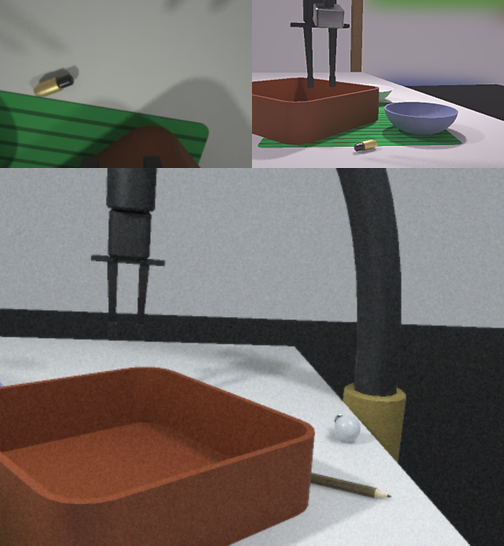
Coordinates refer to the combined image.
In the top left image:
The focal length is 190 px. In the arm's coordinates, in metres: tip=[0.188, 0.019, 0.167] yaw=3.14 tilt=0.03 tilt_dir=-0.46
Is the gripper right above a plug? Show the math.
Plug: at (53, 85)
Going straight down, the gripper lands at: (122, 97)
Gap right in the picture ≈ -0.067 m
Gap up in the picture ≈ 0.019 m
Picture right, in the arm's axes = (cos(yaw), sin(yaw)) = (cos(3.14), sin(3.14)) = (-1.000, 0.002)
Picture up, in the arm's axes = (-sin(yaw), cos(yaw)) = (-0.002, -1.000)
Move = gap right * picture right + gap up * picture up = -0.067 * (-1.000, 0.002) + 0.019 * (-0.002, -1.000) = (0.067, -0.019) m
Goal = tip + move = (0.188, 0.019) + (0.067, -0.019) = (0.255, 0.000) m
Length of the move = sqrt(0.067^2 + (-0.019)^2) = 0.070 m
Lined up (within 0.02 m)? 0.070 >= 0.02, so no
